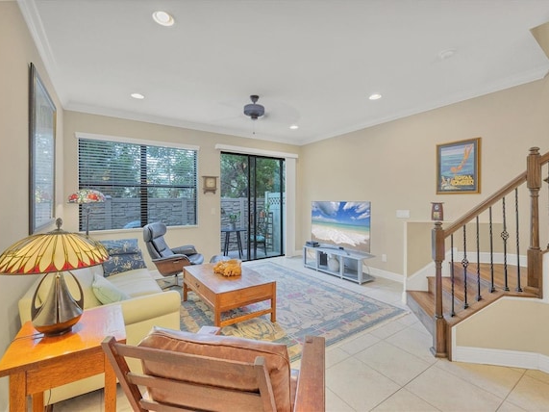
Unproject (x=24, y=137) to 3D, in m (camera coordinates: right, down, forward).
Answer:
(-1.85, -0.51, 1.86)

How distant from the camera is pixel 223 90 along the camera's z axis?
330 centimetres

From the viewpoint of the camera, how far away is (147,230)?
146 inches

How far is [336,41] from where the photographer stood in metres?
2.29

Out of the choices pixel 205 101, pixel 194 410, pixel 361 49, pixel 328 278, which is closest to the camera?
pixel 194 410

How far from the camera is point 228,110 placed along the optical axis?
3997 mm

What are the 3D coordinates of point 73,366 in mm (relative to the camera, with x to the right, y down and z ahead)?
(-919, 732, 1153)

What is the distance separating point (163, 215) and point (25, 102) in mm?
2841

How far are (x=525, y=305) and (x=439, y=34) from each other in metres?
2.38

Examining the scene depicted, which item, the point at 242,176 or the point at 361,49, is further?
the point at 242,176

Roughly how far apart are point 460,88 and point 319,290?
331cm

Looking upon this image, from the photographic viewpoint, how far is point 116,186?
4.14 meters

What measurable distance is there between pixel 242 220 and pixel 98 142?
9.77ft

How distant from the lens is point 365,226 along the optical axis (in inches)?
178

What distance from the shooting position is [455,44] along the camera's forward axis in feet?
7.74

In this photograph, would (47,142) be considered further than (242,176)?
No

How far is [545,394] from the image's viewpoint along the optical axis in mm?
1811

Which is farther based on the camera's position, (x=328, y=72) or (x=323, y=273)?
(x=323, y=273)

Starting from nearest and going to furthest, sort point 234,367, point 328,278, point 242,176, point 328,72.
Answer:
point 234,367
point 328,72
point 328,278
point 242,176

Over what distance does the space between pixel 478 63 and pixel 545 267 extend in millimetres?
2102

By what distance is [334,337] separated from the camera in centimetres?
254

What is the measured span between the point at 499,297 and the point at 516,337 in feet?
1.10

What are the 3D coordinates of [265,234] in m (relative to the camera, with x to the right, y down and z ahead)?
(-0.21, 0.67, 6.03)
